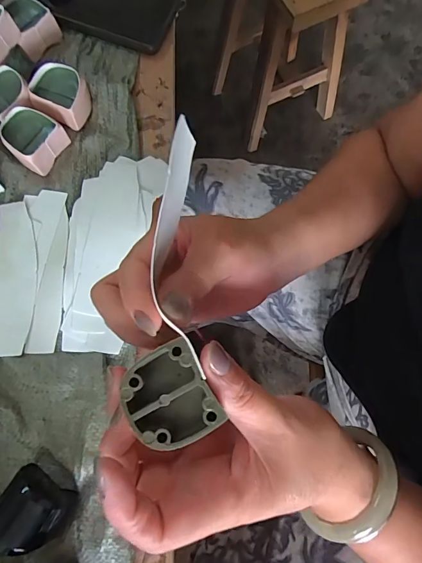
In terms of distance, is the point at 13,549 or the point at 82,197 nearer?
the point at 13,549

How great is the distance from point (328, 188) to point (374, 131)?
9.5 cm

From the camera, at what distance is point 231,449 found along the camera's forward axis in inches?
7.76

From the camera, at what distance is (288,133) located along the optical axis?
1121 millimetres

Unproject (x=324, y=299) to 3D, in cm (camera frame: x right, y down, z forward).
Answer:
(14.0, 2.2, 45.3)

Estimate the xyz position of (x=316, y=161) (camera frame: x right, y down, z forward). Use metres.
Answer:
(0.324, -0.367, 1.129)

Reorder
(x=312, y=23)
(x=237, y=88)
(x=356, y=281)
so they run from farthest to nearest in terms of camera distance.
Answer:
(x=237, y=88), (x=312, y=23), (x=356, y=281)

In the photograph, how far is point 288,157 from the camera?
113.5cm

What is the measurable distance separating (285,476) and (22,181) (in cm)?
32.5

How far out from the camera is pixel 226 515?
0.169m

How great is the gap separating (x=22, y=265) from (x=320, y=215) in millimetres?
252

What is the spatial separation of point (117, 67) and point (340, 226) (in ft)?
0.890

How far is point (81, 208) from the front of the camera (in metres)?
0.319

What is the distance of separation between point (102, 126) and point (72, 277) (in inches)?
5.96

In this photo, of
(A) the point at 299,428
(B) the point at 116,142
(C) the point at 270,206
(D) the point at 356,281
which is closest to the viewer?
(A) the point at 299,428

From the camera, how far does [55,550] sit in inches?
10.46

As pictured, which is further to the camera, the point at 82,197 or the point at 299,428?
the point at 82,197

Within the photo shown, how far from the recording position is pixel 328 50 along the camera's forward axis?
0.940 meters

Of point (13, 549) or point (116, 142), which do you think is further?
point (116, 142)

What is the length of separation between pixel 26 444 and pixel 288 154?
1.062m

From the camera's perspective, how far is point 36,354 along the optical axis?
30.2 centimetres

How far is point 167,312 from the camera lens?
0.555 ft

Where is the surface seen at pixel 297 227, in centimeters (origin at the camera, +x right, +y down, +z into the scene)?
(6.3, -3.9, 26.7)
